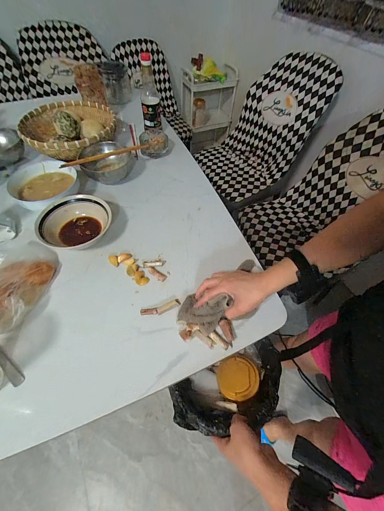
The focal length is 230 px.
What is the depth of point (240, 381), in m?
0.46
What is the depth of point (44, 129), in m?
0.72
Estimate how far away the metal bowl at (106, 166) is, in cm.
68.7
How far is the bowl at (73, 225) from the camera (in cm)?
56.2
